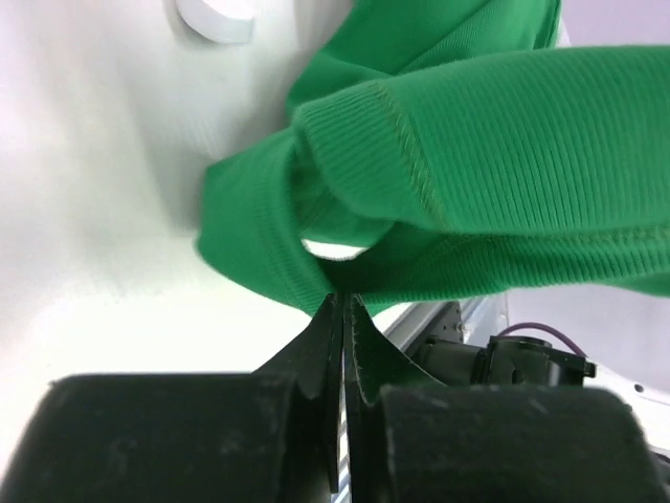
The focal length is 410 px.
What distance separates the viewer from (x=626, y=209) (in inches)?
4.16

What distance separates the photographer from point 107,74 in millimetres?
181

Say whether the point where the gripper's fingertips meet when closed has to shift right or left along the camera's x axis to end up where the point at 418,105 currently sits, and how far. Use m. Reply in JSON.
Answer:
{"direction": "right", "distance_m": 0.020}

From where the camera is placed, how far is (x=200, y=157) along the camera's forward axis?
220 millimetres

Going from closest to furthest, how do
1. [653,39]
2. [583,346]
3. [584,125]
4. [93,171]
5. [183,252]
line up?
[584,125], [93,171], [183,252], [653,39], [583,346]

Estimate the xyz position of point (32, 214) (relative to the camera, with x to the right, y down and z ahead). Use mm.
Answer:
(-123, -15, 162)

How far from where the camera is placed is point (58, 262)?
0.170 metres

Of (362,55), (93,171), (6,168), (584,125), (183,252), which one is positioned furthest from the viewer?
(362,55)

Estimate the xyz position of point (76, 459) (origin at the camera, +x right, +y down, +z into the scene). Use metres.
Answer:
(-0.019, 0.015, 0.030)

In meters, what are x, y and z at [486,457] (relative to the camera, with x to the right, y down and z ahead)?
(0.010, 0.015, 0.029)

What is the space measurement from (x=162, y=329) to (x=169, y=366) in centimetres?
2.0

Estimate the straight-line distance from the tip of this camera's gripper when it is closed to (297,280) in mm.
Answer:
19

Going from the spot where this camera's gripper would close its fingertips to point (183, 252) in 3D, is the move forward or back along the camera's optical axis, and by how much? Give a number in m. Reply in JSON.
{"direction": "forward", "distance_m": 0.066}

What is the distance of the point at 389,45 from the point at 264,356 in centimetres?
21.4

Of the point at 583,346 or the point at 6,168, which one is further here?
the point at 583,346

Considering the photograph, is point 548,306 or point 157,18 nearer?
point 157,18

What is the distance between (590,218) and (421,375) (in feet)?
0.219

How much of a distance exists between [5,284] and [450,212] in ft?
0.549

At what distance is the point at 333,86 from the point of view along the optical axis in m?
0.251

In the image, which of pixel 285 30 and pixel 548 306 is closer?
pixel 285 30

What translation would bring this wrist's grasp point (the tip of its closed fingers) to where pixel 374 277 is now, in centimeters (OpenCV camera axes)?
(1.2, -1.0, 0.6)

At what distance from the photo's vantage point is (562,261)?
0.417ft

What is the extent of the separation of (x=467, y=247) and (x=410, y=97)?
0.186ft

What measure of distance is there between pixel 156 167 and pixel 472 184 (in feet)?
0.518

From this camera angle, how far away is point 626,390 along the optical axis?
341 millimetres

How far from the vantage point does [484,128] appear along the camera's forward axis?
107 millimetres

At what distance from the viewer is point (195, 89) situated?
21.6 centimetres
